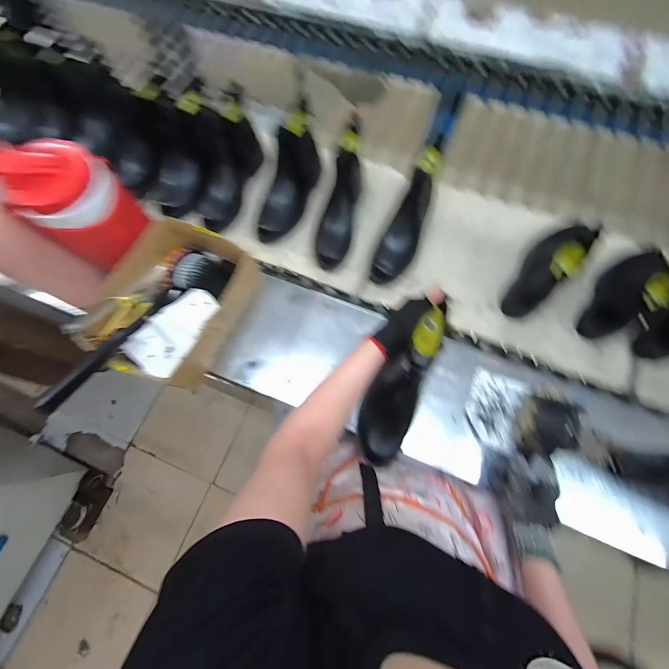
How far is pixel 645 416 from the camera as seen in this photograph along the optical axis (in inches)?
21.86

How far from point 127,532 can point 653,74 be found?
2.20 meters

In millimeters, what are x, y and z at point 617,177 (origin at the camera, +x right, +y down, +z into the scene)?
(682, -379, 718)

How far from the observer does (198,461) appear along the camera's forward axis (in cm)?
121.6

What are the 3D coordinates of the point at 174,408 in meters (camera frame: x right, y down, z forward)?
(-0.648, 0.298, 1.204)

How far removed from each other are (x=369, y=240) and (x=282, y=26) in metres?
0.79

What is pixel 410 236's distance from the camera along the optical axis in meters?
0.63

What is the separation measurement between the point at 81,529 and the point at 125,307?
1.11 metres

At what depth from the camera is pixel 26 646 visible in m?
1.07

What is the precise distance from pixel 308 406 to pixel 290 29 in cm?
114.5

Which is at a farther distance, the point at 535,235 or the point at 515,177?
the point at 515,177

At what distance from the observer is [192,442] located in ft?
3.99

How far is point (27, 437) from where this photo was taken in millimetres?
1114

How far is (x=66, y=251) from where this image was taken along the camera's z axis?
1.740 feet

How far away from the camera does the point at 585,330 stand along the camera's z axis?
23.76 inches

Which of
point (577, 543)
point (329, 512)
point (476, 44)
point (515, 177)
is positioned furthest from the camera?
point (577, 543)

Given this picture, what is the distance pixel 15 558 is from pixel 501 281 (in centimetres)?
167.6

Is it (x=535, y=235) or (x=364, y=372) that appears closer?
(x=364, y=372)

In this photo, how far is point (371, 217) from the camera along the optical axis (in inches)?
28.01

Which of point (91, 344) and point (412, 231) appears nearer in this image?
point (91, 344)

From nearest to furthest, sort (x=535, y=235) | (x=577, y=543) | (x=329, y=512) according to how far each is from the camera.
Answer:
(x=329, y=512)
(x=535, y=235)
(x=577, y=543)

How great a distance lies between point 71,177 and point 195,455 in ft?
3.50

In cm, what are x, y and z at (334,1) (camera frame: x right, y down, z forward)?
(-0.1, -97.2, 87.0)
